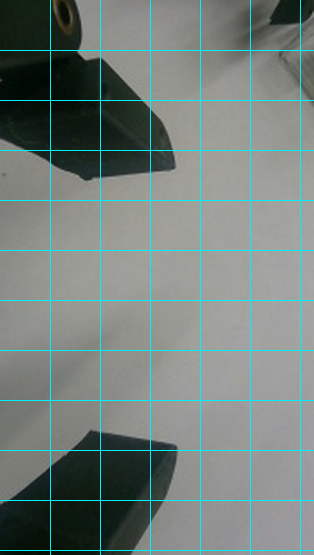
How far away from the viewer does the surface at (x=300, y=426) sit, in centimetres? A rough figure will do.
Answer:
about 21 centimetres
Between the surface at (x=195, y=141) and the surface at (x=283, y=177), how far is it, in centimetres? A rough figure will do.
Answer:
about 7 centimetres
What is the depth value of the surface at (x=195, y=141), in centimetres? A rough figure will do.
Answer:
about 23 centimetres
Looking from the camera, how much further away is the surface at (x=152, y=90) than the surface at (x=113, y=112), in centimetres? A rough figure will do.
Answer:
about 15 centimetres
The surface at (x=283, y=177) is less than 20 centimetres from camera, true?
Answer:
no
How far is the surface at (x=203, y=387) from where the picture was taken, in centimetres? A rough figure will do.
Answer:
about 19 centimetres
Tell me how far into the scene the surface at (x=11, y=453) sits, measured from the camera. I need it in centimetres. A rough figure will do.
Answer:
about 14 centimetres
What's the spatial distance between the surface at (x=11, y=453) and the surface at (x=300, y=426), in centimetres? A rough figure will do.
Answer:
about 15 centimetres
